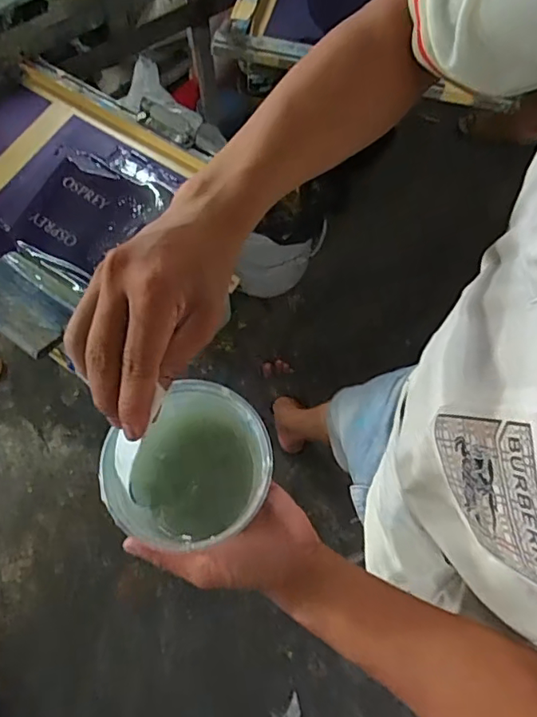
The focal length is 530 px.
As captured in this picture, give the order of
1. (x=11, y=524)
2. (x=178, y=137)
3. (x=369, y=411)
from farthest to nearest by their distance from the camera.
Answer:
1. (x=11, y=524)
2. (x=178, y=137)
3. (x=369, y=411)

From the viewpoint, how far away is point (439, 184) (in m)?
1.32

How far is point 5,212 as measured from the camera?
0.80 meters

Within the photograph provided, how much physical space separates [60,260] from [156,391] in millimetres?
579

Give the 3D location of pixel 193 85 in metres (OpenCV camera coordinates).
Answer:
(-0.197, -0.718, 1.324)

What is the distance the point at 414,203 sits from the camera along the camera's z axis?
1339 mm

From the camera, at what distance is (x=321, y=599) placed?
388 mm

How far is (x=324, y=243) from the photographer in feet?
4.45

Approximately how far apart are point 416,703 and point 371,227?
1146mm

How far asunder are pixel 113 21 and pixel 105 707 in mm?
1409

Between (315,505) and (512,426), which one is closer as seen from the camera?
(512,426)

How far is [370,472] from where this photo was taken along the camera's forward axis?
2.070 ft

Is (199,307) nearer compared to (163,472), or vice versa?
(199,307)

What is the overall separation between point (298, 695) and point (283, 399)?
0.62 m

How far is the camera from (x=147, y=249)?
10.99 inches

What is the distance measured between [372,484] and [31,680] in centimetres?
107.3

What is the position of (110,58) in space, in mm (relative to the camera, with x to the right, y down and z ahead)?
(-313, -597, 980)

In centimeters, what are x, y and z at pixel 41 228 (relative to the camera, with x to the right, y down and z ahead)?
(-36.2, -20.7, 79.5)

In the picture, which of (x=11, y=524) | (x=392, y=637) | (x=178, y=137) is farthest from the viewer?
(x=11, y=524)

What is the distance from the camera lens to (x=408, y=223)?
4.483 feet

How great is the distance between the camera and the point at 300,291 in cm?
143.3

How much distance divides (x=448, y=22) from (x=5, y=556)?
4.508 ft

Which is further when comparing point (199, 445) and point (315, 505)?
point (315, 505)
